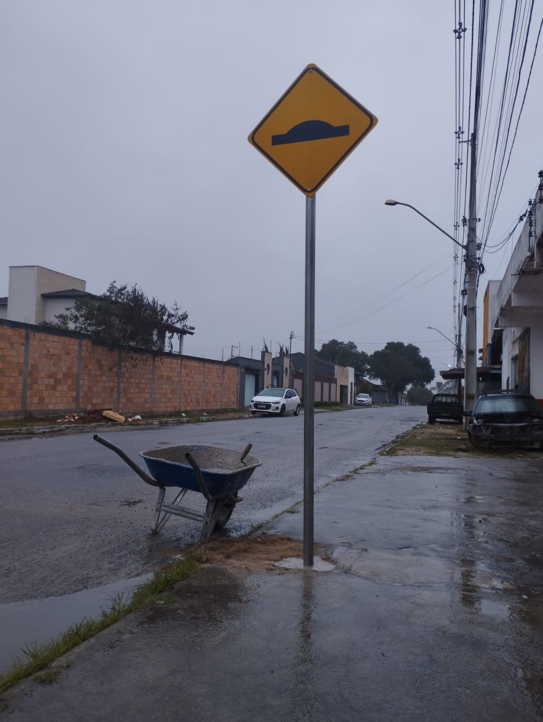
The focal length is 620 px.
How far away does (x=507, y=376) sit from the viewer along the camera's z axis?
27.6 meters

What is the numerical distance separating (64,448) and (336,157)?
9.96 metres

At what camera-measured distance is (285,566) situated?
184 inches

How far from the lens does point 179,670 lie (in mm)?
2961

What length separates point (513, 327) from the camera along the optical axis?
22484mm

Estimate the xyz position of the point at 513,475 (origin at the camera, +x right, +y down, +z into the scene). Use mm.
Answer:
(4079, 1935, 10430)

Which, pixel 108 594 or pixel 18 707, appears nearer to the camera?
pixel 18 707

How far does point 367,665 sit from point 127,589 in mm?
1946

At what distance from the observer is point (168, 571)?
446 cm

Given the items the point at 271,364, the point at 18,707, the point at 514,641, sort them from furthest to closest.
the point at 271,364 → the point at 514,641 → the point at 18,707

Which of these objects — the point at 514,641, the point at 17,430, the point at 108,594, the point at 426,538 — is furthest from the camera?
the point at 17,430

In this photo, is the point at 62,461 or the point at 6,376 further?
the point at 6,376

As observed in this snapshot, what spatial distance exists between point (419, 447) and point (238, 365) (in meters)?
23.6

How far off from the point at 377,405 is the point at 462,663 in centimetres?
7757

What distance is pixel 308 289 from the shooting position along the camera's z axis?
15.0 ft

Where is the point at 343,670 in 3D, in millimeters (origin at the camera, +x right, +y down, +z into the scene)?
(355, 1518, 3033)

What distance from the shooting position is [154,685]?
9.20ft

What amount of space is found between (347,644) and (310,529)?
1.28m

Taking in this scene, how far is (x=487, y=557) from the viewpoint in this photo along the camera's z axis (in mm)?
5199

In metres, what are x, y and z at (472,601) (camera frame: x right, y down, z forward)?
(1.32, 1.58, 4.07)

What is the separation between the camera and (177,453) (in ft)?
20.3

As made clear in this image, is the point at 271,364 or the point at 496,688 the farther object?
the point at 271,364

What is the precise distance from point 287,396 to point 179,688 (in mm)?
29647
